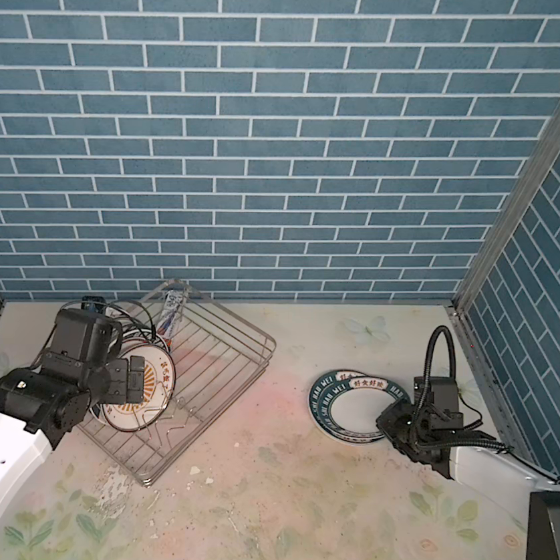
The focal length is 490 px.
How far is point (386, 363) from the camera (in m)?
1.126
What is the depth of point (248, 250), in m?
1.152
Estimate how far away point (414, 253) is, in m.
1.159
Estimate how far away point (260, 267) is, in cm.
119.4
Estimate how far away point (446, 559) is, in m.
0.852
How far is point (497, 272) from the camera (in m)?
1.143
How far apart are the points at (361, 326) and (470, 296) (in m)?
0.301
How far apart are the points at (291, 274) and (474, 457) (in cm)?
68.3
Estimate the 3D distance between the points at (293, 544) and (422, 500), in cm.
26.0
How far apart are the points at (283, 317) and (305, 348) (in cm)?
10.7
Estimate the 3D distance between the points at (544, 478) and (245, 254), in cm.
77.4
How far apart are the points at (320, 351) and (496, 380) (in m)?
0.419
